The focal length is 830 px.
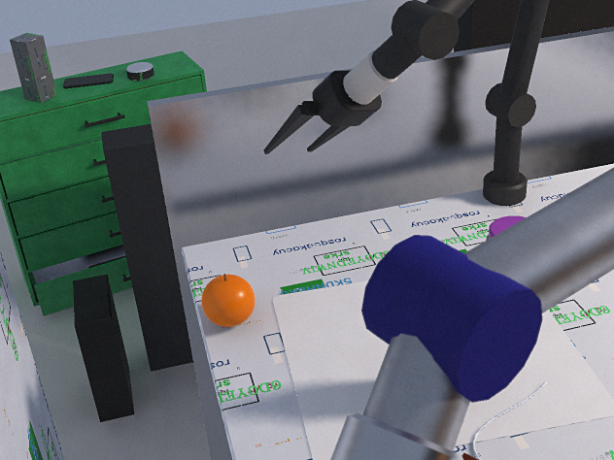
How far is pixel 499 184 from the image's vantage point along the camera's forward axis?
1.303 metres

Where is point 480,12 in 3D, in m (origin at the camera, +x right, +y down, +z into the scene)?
(0.484, -0.609, 2.303)

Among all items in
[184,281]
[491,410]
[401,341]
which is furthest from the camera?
[184,281]

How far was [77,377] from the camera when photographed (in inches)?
97.02

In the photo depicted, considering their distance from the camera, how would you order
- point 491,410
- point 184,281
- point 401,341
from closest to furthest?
point 401,341
point 491,410
point 184,281

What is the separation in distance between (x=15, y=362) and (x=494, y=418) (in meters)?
0.662

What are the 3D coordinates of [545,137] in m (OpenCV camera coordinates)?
(0.415, -0.161, 1.439)

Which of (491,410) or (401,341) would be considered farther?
(491,410)

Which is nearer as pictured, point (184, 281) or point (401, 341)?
point (401, 341)

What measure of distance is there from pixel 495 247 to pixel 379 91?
53.3cm

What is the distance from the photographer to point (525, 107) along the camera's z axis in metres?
1.232

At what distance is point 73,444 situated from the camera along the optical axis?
223.3cm

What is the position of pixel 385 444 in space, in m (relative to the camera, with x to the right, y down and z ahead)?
(0.040, 0.109, 0.422)

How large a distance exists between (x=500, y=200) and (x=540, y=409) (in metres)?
0.448

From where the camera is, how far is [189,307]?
1427 mm

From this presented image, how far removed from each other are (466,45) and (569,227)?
2.008 metres

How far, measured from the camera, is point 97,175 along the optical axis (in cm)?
265.0

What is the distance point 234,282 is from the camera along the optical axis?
1075mm

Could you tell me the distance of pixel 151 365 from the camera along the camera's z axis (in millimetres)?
2448

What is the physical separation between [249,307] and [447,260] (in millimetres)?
645

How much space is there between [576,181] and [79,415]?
1.567 meters

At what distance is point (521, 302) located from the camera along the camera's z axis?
43.8cm
